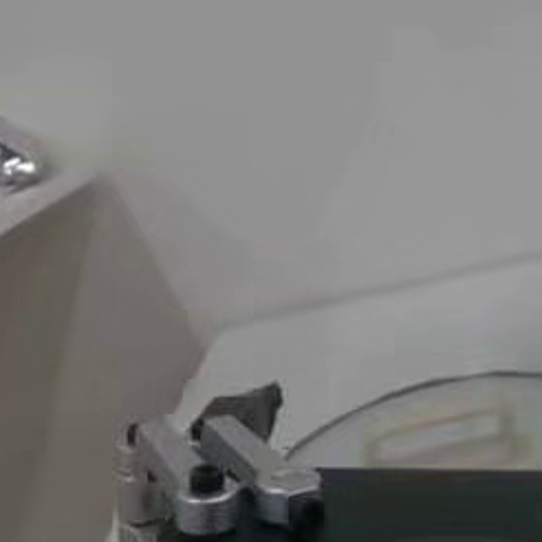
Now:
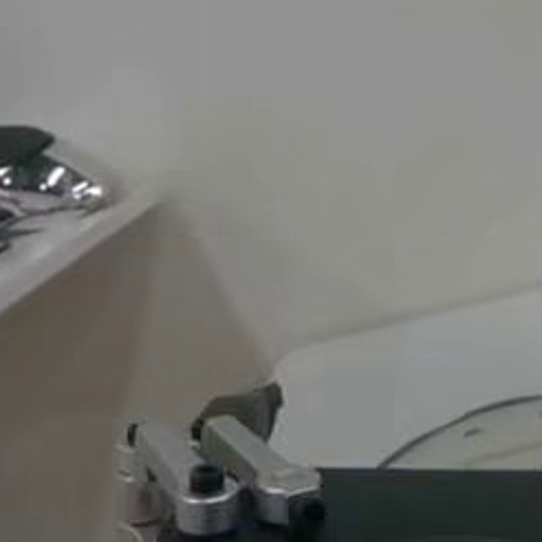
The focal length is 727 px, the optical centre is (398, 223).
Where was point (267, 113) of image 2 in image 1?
[206, 94]
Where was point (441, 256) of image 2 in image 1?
[377, 242]
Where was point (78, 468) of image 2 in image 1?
[7, 448]
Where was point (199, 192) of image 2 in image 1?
[135, 172]
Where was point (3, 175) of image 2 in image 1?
out of view
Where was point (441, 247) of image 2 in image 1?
[377, 233]
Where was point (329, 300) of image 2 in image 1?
[265, 283]
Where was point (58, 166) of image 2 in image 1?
out of view
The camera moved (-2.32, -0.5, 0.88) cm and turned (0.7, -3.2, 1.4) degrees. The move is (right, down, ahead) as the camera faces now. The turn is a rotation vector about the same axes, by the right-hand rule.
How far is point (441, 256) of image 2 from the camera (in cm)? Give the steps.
Match in image 1: (377, 242)
Lens distortion: small
Corrected for the turn = (377, 242) rotated by (-0.7, 3.2, -1.4) degrees = (418, 251)
Parallax in x = 418 - 441 = -23 px
Pixels from centre = 418 - 398 = 20 px
Depth = (focal length · move right - pixels from centre · move ahead) / parallax = (727 · (-2.32) - 20 · 0.88) / (-23) = (-1686.64 - 17.6) / (-23) = -1704.24 / (-23) = 74.1 cm
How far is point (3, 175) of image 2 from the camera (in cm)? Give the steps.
Match in image 1: out of view, so can't triangulate
Depth by eye ≈ 65.7 cm
